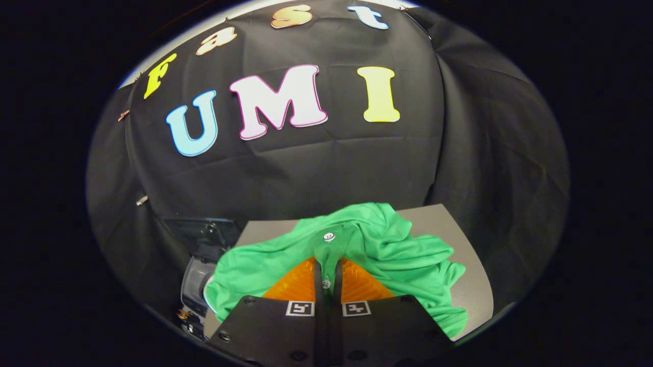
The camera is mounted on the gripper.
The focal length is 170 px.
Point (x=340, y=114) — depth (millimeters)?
601 mm
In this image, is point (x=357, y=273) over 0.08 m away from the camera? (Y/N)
Y
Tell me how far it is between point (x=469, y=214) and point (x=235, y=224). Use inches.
36.9 in
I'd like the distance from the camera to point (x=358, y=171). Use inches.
29.2 in
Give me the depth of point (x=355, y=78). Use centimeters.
51.8 cm
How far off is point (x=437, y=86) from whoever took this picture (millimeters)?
501 mm
